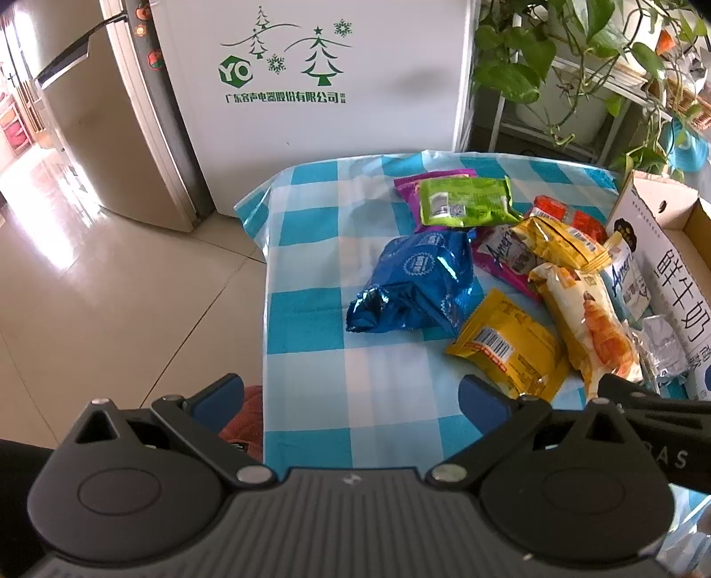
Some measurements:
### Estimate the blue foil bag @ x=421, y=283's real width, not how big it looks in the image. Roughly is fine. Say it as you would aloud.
sixty-seven millimetres

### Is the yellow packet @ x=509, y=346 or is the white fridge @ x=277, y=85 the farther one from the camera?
the white fridge

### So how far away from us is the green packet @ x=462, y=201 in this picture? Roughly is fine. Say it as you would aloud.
two hundred forty-two millimetres

